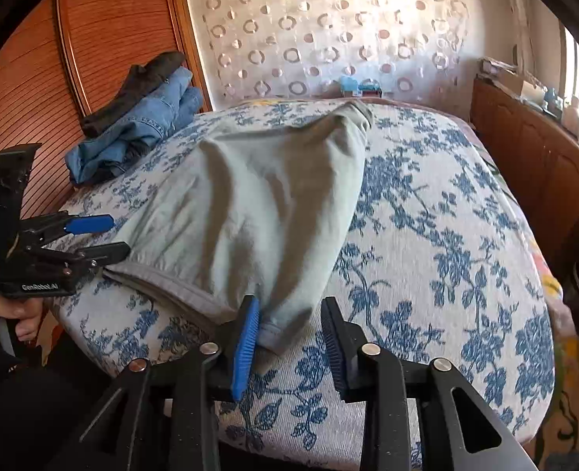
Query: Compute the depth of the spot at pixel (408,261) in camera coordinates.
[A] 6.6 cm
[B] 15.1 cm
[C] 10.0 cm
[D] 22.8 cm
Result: B
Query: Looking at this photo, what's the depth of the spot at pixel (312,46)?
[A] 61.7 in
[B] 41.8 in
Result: A
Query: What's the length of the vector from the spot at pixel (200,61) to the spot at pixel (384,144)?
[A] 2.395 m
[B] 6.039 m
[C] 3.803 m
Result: A
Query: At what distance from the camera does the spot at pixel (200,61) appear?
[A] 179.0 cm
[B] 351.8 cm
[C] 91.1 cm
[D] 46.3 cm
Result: A
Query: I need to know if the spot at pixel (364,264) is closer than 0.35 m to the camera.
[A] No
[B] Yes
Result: B
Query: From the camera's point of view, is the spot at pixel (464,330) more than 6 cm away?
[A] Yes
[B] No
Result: A
